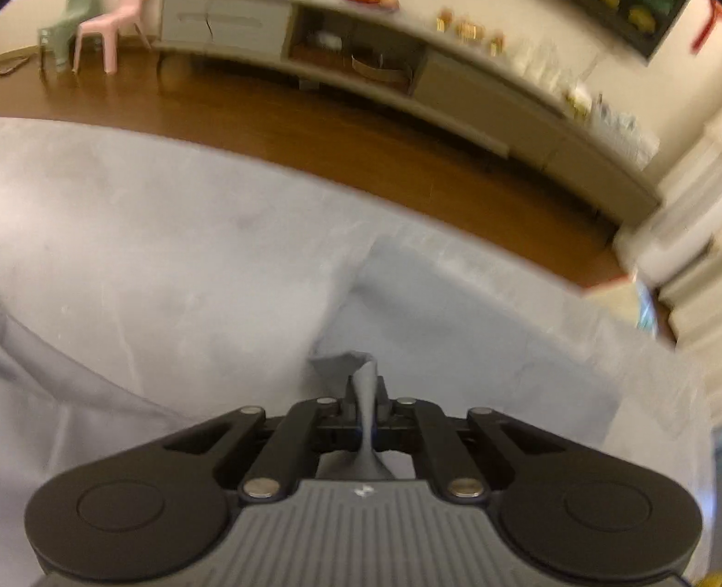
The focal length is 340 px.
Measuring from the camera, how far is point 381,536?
44 millimetres

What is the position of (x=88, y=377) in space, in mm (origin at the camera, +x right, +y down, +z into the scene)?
(-166, 49, 154)

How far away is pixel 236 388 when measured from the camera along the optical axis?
0.187 metres

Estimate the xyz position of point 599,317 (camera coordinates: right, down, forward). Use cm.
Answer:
(27.0, 2.4, 32.1)

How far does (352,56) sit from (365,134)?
0.329m

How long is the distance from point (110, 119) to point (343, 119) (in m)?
0.959

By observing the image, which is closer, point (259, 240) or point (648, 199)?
point (259, 240)

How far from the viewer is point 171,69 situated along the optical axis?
1.195m

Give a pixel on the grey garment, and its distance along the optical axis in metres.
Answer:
(79, 408), 0.141 metres

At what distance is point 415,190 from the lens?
1129mm

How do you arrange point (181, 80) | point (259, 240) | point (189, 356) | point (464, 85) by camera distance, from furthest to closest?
1. point (181, 80)
2. point (464, 85)
3. point (259, 240)
4. point (189, 356)

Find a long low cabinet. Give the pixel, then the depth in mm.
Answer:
(455, 99), 1023 mm

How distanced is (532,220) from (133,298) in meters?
1.371

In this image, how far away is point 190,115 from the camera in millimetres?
1057

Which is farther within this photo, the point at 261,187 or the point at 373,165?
the point at 373,165

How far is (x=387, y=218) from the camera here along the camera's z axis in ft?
0.971

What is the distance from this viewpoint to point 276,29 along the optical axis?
36.66 inches

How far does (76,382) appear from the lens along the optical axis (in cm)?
15.0

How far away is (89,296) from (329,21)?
4.657 ft
